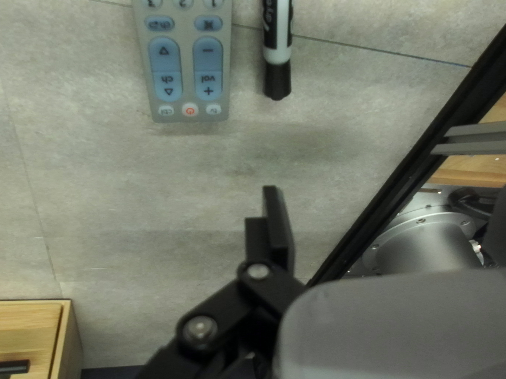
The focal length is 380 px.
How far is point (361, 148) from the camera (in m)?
0.303
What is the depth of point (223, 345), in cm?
9.6
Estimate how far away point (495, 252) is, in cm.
15.1
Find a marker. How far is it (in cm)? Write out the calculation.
Pixel: (277, 46)
Opposite edges: (262, 50), (291, 50)
Size in the image = 291 − 262 = 29 px
True size ≈ 1.6 cm
Depth = focal length × true size ÷ size in the image = 380 × 1.6 ÷ 29 = 21.0 cm
